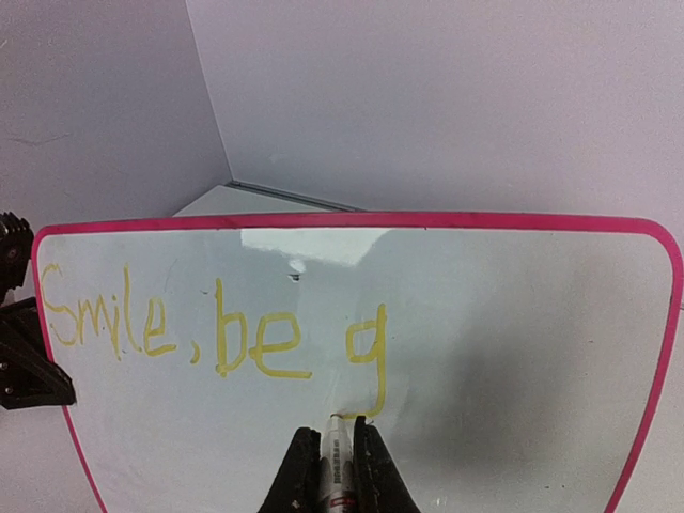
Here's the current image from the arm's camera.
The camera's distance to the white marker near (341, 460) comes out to 8 cm.
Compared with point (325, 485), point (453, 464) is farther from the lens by 7 cm.
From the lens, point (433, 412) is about 13 cm away.
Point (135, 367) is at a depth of 17 cm.
